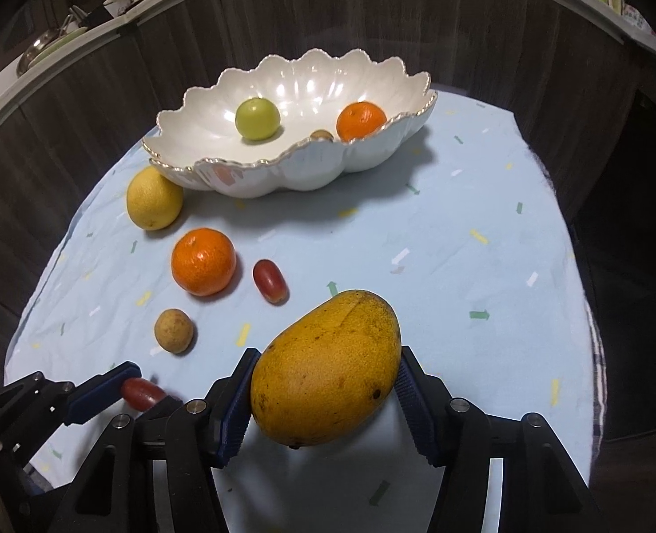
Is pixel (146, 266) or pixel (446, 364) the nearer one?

pixel (446, 364)

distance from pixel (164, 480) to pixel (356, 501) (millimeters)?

approximately 111 millimeters

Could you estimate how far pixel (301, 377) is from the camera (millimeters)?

approximately 86 millimeters

